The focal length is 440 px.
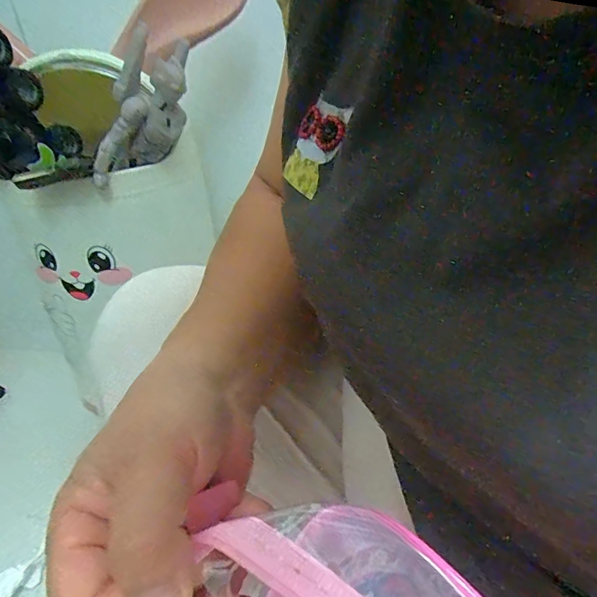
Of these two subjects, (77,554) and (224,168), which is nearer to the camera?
(77,554)

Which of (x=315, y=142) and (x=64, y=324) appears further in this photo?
(x=64, y=324)

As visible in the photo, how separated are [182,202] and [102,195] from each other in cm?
12.3

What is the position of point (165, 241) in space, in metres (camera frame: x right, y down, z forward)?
(-0.170, -0.074, 0.564)

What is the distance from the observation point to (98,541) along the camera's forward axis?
148mm

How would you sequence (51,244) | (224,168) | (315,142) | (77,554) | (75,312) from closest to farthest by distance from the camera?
(77,554) < (315,142) < (51,244) < (75,312) < (224,168)

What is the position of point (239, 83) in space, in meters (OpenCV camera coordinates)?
(-0.083, -0.305, 0.620)

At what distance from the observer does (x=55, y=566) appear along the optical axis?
0.459 feet

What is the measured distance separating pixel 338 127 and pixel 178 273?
23.6cm

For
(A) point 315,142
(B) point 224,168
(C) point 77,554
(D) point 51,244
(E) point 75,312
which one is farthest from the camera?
(B) point 224,168

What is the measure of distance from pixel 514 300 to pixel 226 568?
18.7cm

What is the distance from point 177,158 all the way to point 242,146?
0.129 meters

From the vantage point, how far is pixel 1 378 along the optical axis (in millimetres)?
898

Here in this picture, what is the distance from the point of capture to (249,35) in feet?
2.034

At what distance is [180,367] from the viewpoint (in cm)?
20.7

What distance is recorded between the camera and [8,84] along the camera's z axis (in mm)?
517

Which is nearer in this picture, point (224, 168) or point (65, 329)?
point (65, 329)

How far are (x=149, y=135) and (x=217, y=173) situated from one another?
0.156 meters

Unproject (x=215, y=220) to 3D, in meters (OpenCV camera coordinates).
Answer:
(-0.118, -0.112, 0.625)

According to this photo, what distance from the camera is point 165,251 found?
1.864 ft

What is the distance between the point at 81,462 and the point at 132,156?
0.386 metres

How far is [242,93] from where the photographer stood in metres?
0.627

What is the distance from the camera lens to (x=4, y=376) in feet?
2.952
